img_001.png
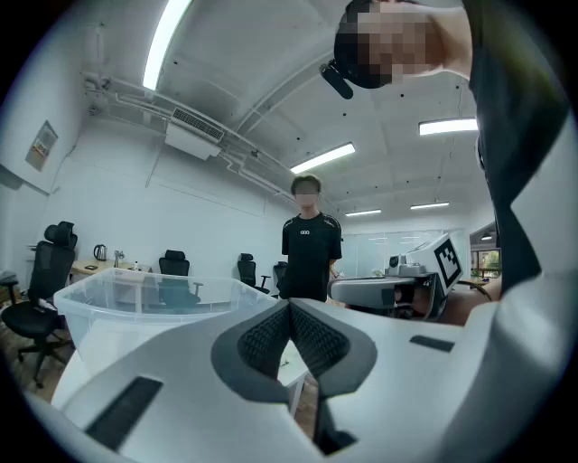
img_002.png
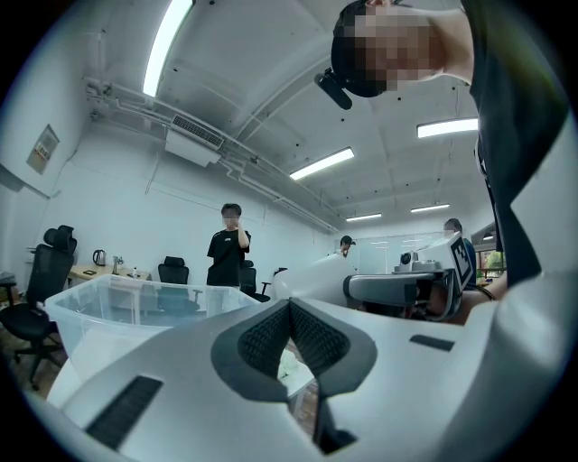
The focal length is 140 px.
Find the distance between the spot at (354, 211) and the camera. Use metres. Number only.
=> 5.42
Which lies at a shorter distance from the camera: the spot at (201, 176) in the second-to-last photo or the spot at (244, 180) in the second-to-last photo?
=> spot at (201, 176) in the second-to-last photo
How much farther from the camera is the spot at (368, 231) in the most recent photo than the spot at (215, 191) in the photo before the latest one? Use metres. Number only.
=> 2.50
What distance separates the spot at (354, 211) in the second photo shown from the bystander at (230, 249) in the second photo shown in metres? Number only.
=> 5.38
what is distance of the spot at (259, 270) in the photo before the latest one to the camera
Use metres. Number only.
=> 3.30
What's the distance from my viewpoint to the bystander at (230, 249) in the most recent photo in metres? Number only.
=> 1.38
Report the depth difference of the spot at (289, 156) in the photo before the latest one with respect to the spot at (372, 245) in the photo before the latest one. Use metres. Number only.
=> -1.63
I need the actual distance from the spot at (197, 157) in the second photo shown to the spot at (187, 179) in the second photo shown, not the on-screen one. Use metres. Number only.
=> 0.52
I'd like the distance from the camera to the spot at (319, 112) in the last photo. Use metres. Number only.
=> 1.92
